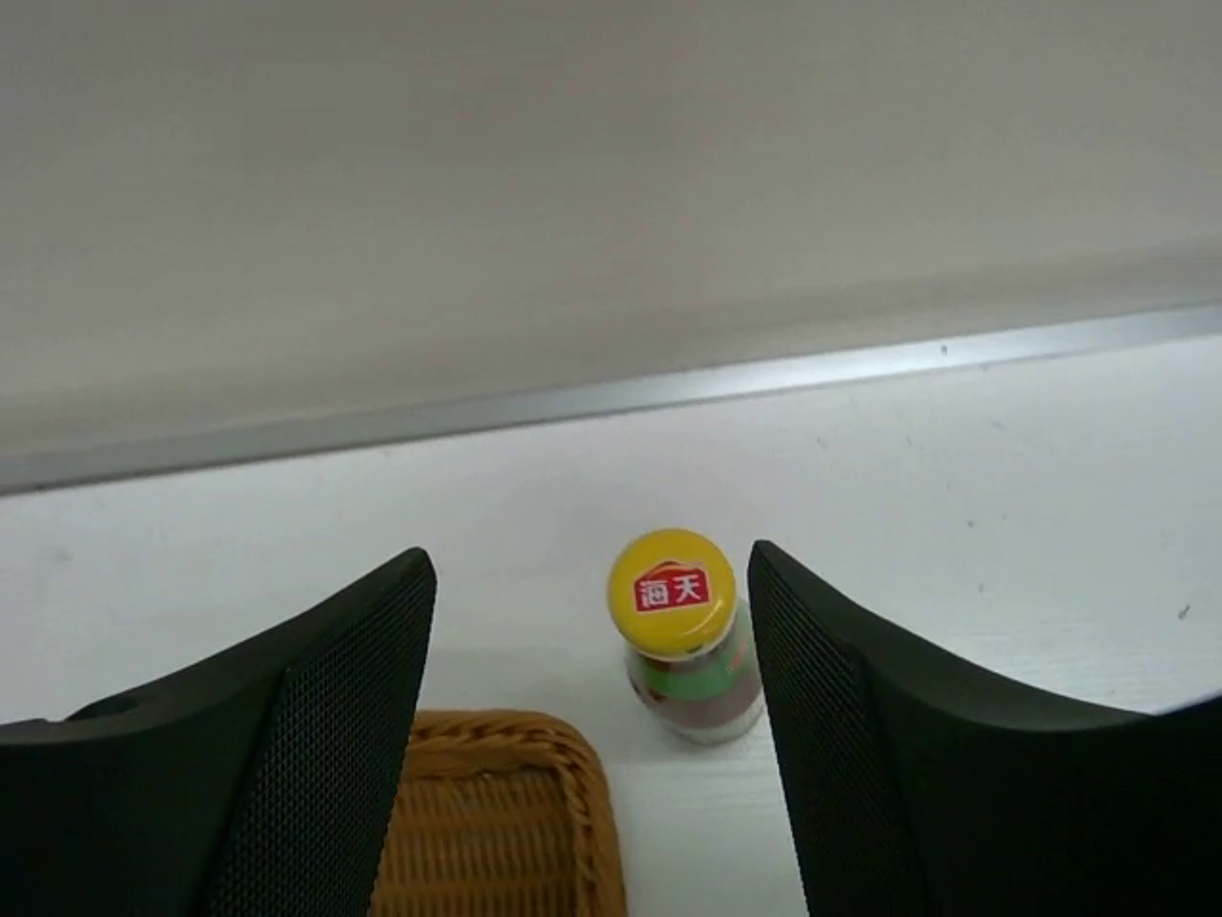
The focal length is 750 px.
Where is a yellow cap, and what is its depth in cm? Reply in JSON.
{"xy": [673, 581], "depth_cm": 19.0}
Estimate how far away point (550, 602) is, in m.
0.39
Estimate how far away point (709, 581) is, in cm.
18.9
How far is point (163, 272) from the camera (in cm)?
34.6
